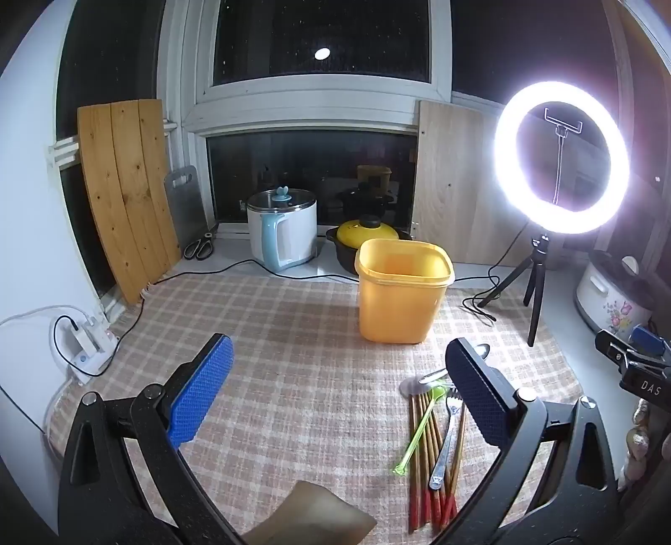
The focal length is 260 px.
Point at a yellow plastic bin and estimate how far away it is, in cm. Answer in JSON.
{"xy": [403, 289], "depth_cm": 33.7}
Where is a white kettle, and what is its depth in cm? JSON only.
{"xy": [283, 233], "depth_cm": 54.6}
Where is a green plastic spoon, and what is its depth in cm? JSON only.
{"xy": [419, 432], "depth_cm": 26.2}
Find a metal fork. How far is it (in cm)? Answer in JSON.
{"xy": [446, 439], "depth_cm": 25.4}
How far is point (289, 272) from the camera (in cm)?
58.5
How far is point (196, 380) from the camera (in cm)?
7.4
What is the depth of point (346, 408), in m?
0.306
